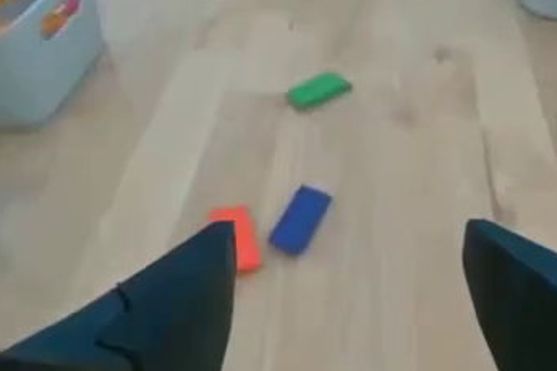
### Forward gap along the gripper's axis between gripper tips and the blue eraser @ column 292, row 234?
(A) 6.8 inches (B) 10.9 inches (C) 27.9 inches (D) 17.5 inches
A

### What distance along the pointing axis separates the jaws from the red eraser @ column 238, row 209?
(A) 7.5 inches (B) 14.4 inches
A

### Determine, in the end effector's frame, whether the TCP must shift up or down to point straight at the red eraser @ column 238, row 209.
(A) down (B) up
A

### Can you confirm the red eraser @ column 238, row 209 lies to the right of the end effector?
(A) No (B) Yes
A

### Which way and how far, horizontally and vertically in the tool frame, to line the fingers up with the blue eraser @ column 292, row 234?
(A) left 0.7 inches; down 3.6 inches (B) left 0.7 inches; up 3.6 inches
A

